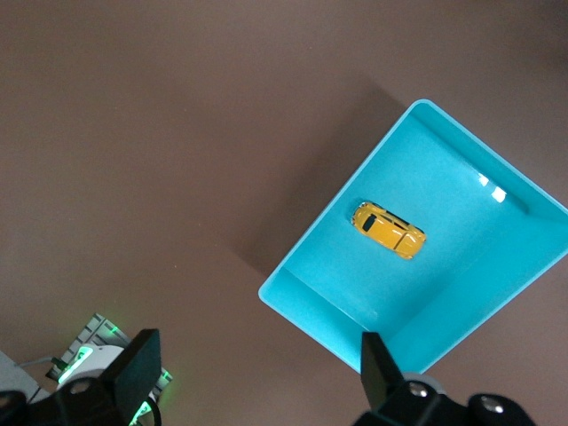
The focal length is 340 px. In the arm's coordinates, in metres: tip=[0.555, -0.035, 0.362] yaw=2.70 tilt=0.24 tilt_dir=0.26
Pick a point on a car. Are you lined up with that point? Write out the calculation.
Car: pixel (388, 229)
Where the gripper would land: (322, 189)
Gap right in the image ≈ 0.095 m
Gap up in the image ≈ -0.047 m
Image right, in the arm's axes = (cos(yaw), sin(yaw)) = (cos(2.70), sin(2.70)) = (-0.904, 0.427)
Image up, in the arm's axes = (-sin(yaw), cos(yaw)) = (-0.427, -0.904)
Move = gap right · image right + gap up · image up = 0.095 · (-0.904, 0.427) + (-0.047) · (-0.427, -0.904) = (-0.066, 0.083) m
Target = tip + move = (0.555, -0.035) + (-0.066, 0.083) = (0.489, 0.048) m
Length of the move = √((-0.066)² + 0.083²) = 0.106 m
Lined up (within 0.02 m)? 0.106 ≥ 0.02, so no
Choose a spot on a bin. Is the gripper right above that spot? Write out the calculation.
Bin: pixel (328, 329)
Where the gripper would land: (322, 189)
Gap right in the image ≈ 0.019 m
Gap up in the image ≈ -0.192 m
Image right, in the arm's axes = (cos(yaw), sin(yaw)) = (cos(2.70), sin(2.70)) = (-0.904, 0.427)
Image up, in the arm's axes = (-sin(yaw), cos(yaw)) = (-0.427, -0.904)
Move = gap right · image right + gap up · image up = 0.019 · (-0.904, 0.427) + (-0.192) · (-0.427, -0.904) = (0.065, 0.182) m
Target = tip + move = (0.555, -0.035) + (0.065, 0.182) = (0.620, 0.147) m
Length of the move = √(0.065² + 0.182²) = 0.193 m
Lined up (within 0.02 m)? 0.193 ≥ 0.02, so no
